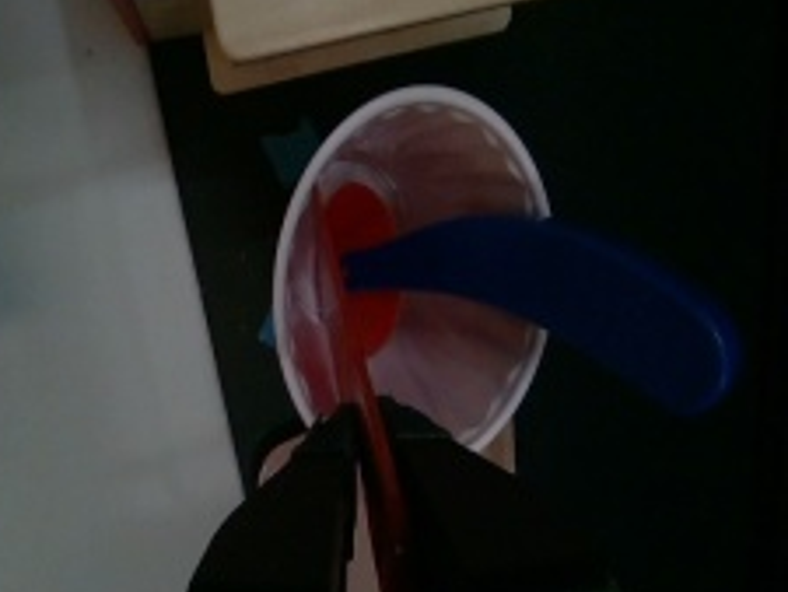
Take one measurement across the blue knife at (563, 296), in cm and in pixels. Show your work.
Real size ≈ 12.2 cm
Edge pixels: (402, 234), (738, 365)
Apparent size = √((738 − 402)² + (365 − 234)²) = 361 px
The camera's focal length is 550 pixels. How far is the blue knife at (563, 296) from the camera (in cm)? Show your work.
Distance = focal length × real size ÷ apparent size = 550 × 12.2 ÷ 361 = 18.6 cm
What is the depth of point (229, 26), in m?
0.170
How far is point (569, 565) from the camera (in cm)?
7.4
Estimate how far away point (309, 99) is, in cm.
27.6
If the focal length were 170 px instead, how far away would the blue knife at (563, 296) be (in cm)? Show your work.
Distance = focal length × real size ÷ apparent size = 170 × 12.2 ÷ 361 = 5.7 cm
